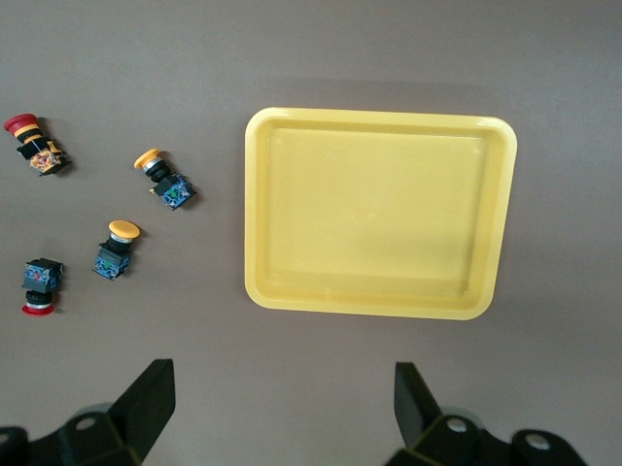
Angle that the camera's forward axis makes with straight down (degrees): 13 degrees
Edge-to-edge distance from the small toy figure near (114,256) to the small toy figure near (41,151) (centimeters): 9.2 cm
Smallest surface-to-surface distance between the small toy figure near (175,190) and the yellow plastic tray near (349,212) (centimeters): 6.8 cm
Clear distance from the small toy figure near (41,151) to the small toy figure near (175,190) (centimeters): 9.5 cm
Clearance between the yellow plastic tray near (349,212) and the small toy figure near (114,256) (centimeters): 15.3 cm
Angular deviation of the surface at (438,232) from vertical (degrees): 90 degrees
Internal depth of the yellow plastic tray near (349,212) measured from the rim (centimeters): 2.6 cm
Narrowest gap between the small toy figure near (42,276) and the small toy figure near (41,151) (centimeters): 12.4 cm
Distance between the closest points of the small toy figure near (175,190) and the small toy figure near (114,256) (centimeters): 6.5 cm
